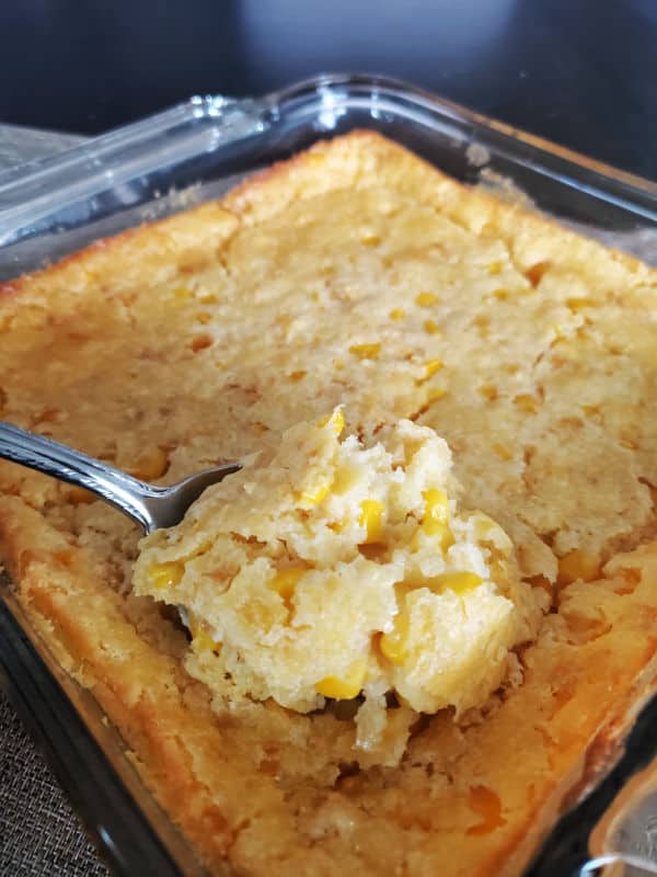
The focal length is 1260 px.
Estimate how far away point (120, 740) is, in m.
0.235
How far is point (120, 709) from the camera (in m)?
0.238
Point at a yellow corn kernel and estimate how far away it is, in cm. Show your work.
Pixel: (396, 639)
Opposite edges: (390, 662), (404, 610)
Apparent size = √((404 - 390)² + (662 - 610)²) = 54 px
Real size ≈ 1.0 cm
Distance from the camera = focal length × real size / apparent size = 1260 × 1.0 / 54 = 23.3 cm
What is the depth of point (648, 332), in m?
0.311
